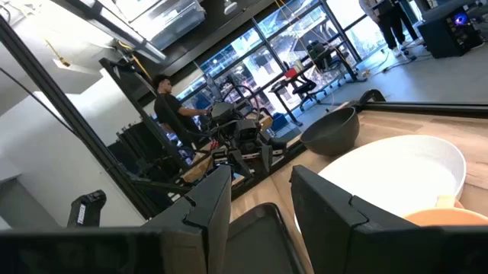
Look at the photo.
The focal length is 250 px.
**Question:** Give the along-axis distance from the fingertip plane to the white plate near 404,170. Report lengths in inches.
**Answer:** 11 inches

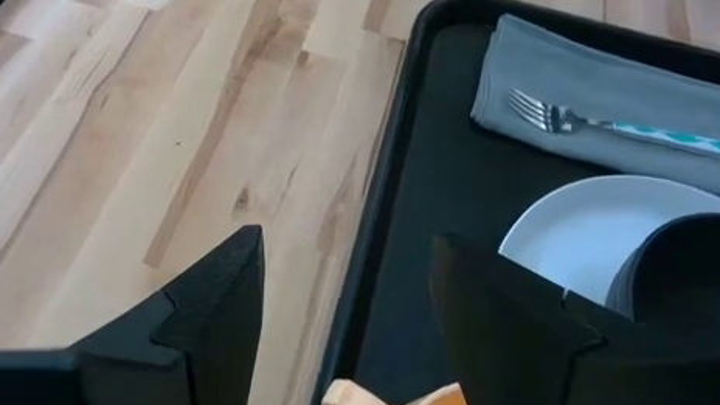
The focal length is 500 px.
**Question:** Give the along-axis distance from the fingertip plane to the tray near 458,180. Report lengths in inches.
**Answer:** 11 inches

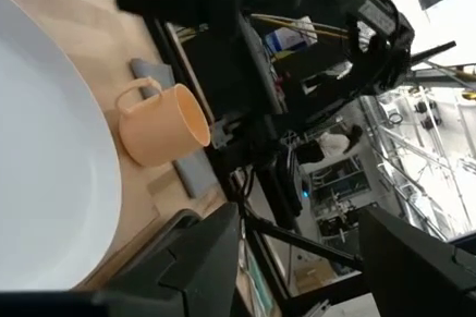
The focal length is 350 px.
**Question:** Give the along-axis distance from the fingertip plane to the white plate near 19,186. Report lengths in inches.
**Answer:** 6 inches

